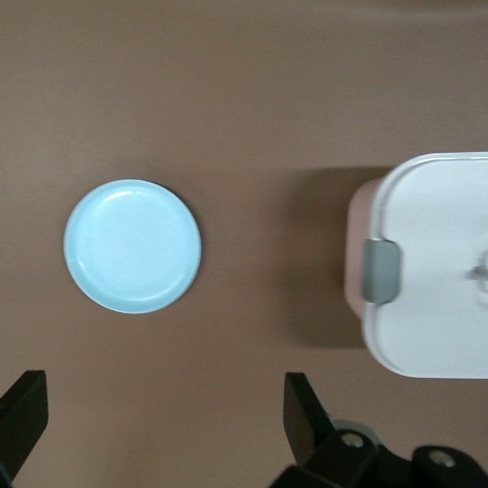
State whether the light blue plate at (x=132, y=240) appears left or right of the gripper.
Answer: Left
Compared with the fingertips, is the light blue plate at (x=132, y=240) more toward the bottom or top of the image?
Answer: Top
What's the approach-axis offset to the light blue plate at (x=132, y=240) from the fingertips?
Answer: ~40.4 centimeters
